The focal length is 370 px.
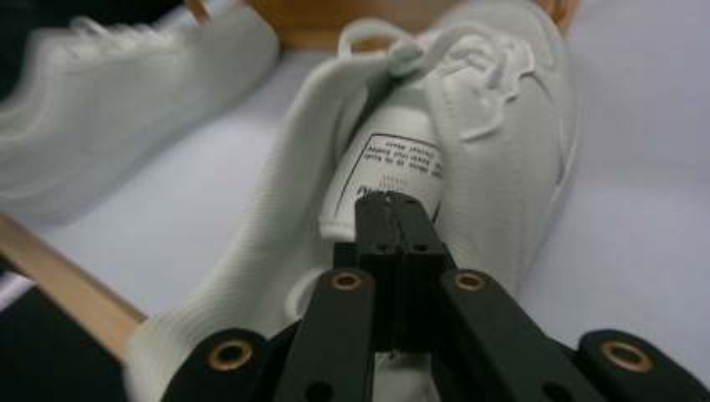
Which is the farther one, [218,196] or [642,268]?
[218,196]

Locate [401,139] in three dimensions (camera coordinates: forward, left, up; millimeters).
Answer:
(148, -19, 25)

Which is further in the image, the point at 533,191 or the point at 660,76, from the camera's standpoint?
the point at 660,76

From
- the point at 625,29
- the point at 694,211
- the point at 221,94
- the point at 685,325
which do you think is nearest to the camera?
the point at 685,325

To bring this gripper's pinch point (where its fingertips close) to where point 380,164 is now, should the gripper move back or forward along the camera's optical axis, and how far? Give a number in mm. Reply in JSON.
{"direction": "forward", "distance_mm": 32}

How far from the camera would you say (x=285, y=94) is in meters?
0.32

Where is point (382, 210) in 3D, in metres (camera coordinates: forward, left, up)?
(0.102, -0.008, -0.003)

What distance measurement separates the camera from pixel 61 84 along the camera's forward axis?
0.876ft

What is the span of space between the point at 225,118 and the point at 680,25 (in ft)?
1.15

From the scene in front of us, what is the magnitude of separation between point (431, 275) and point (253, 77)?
325mm

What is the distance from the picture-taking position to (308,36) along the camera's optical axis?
36.9 centimetres

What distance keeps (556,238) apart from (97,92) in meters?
0.33

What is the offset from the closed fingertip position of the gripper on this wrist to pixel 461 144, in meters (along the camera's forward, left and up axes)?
(0.010, -0.027, 0.025)

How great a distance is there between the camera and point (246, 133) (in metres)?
0.30

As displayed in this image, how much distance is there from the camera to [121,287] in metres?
0.23

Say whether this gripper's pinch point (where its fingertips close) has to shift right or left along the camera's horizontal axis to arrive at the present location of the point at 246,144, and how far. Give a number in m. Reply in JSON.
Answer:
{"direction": "left", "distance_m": 0.094}

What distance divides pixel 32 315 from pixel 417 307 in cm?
29.3

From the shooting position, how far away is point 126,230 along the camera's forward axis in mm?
265

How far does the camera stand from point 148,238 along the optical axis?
0.25 meters

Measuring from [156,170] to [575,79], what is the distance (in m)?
0.32

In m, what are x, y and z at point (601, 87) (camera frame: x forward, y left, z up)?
(0.231, -0.158, 0.072)

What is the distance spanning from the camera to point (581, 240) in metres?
0.17

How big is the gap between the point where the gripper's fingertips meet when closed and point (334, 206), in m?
0.04

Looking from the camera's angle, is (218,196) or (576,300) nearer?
(576,300)

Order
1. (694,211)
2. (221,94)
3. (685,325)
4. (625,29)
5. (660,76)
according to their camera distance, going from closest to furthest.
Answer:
1. (685,325)
2. (694,211)
3. (660,76)
4. (625,29)
5. (221,94)

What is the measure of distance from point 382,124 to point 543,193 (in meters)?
0.07

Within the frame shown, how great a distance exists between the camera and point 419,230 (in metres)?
0.09
